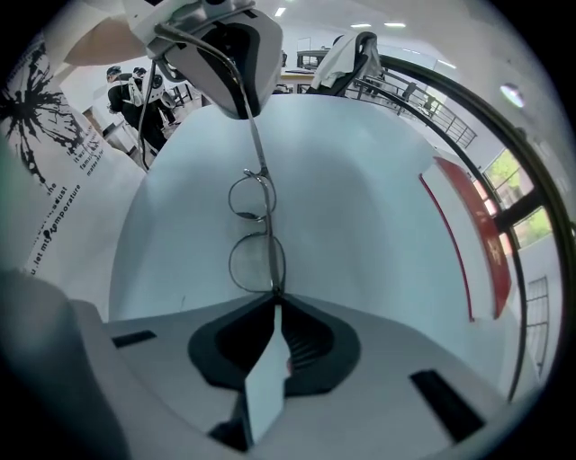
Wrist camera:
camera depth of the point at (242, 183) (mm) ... 173
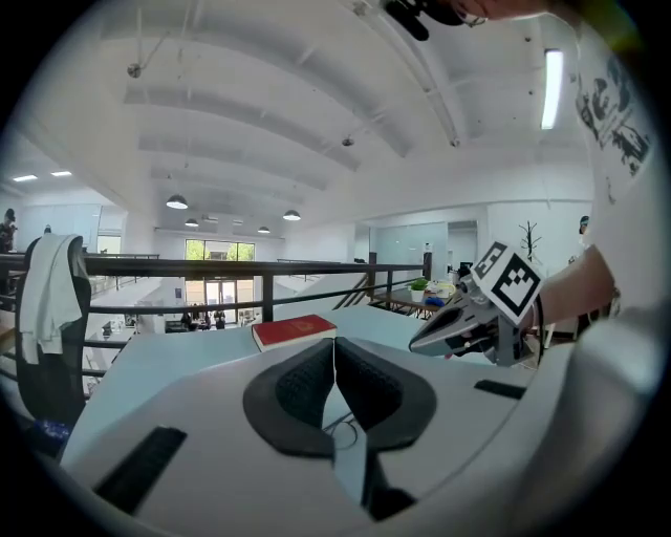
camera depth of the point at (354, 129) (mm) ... 2803
